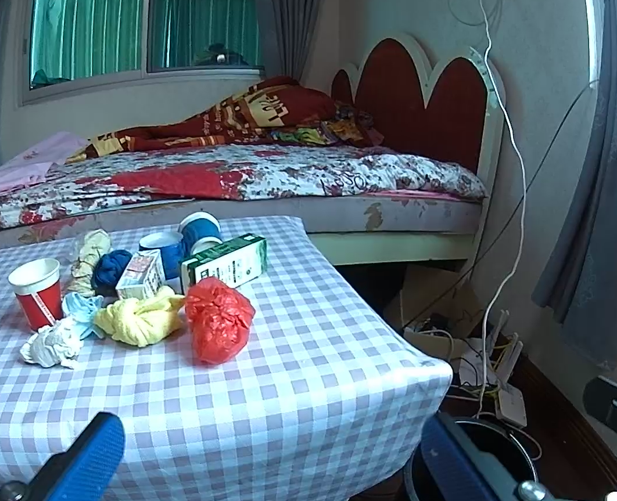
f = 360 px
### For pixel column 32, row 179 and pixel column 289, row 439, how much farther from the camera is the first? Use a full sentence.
The additional distance from the camera to pixel column 32, row 179, beyond pixel column 289, row 439, is 22.6 inches.

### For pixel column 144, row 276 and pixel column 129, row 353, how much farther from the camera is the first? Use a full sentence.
The additional distance from the camera to pixel column 144, row 276, beyond pixel column 129, row 353, is 2.6 inches.

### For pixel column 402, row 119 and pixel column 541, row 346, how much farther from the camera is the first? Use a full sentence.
The additional distance from the camera to pixel column 402, row 119, beyond pixel column 541, row 346, is 22.7 inches.

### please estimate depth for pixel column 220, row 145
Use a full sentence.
The z-distance from the camera to pixel column 220, row 145 is 56.2 inches.

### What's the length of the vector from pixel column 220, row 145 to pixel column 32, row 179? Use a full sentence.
The straight-line distance between pixel column 220, row 145 and pixel column 32, row 179 is 30.3 inches.

